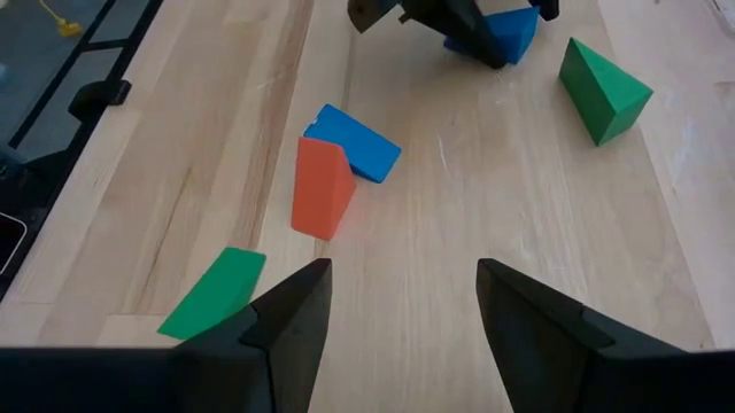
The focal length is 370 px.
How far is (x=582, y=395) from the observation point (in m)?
0.062

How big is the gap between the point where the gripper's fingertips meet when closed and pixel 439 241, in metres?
0.107

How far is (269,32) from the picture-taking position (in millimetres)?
338

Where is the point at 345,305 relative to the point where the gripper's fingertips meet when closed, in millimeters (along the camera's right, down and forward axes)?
(-24, 35, 96)

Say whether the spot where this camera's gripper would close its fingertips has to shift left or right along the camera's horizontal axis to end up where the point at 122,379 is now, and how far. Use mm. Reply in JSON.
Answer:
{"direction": "left", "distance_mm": 35}

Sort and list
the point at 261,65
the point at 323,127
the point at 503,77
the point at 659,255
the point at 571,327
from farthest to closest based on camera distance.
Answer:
1. the point at 261,65
2. the point at 503,77
3. the point at 323,127
4. the point at 659,255
5. the point at 571,327

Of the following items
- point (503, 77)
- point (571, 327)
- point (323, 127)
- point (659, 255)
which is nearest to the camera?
point (571, 327)

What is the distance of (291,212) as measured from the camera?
0.241 metres

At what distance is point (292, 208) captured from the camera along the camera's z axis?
0.242 meters

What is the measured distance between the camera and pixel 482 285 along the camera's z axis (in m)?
0.101

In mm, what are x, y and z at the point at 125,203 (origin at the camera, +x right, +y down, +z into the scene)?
(-179, -3, 272)

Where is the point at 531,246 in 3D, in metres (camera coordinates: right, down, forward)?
(0.087, 0.021, 0.200)

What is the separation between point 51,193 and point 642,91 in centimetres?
41.2

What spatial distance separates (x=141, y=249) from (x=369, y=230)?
15.6cm

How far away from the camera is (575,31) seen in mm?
267

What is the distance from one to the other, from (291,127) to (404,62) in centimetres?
10.0

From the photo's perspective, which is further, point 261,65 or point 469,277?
point 261,65

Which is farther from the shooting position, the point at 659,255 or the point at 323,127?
the point at 323,127

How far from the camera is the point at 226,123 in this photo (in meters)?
0.292

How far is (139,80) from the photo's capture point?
1.121 ft

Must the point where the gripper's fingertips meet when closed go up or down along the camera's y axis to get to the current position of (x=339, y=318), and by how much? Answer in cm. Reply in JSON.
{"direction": "down", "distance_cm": 4.1}

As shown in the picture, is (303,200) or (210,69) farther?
(210,69)

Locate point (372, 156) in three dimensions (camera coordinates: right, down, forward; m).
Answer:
(0.002, -0.033, 0.239)

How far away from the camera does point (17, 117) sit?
1745mm

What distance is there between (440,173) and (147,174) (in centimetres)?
21.8

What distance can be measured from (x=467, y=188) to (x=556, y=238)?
2.18 inches

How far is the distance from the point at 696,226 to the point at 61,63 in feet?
8.385
